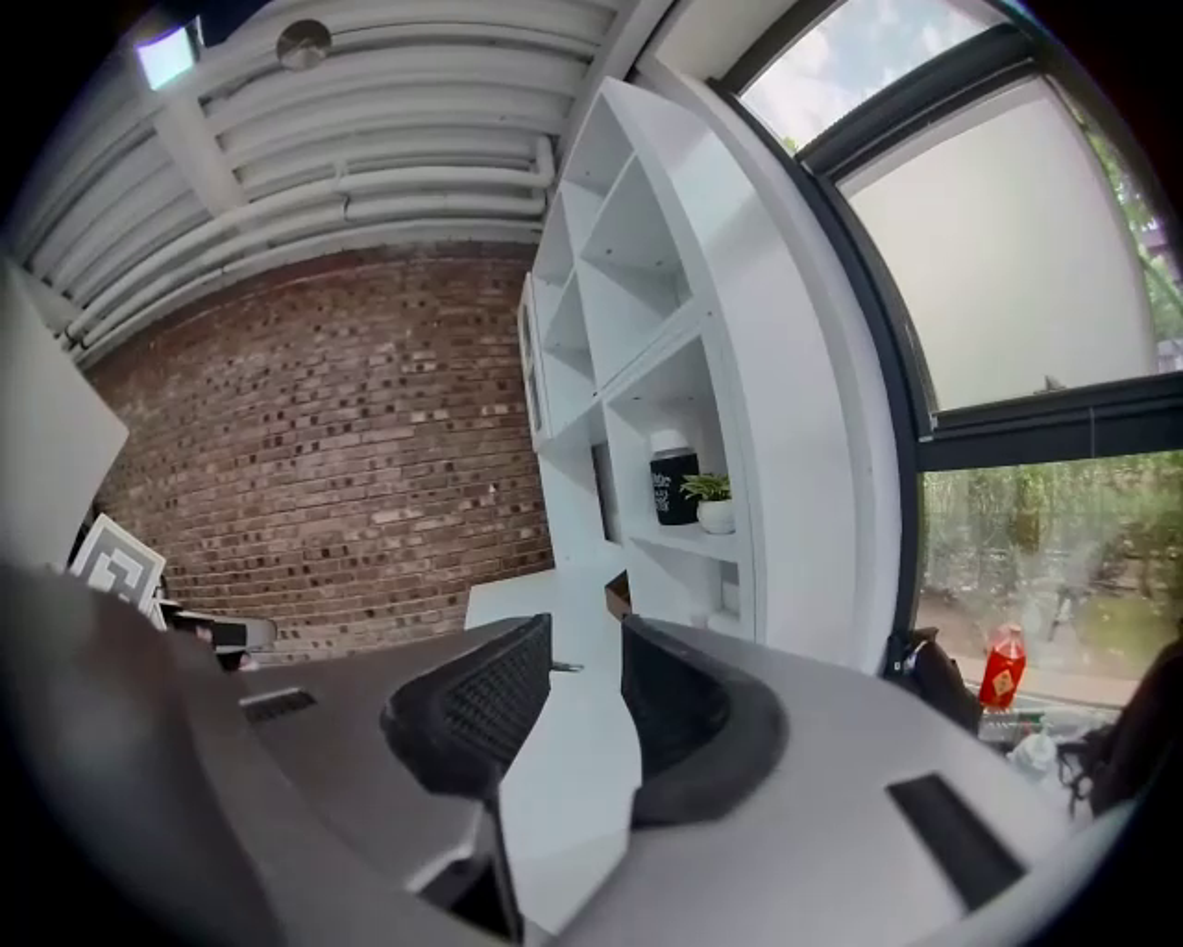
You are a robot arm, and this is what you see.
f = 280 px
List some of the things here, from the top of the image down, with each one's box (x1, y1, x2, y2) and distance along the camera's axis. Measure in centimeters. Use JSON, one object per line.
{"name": "white shelf unit", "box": [523, 81, 769, 640], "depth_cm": 52.9}
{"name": "potted green plant", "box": [680, 474, 736, 535], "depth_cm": 33.5}
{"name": "brown cardboard box", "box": [604, 572, 632, 620], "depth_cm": 60.8}

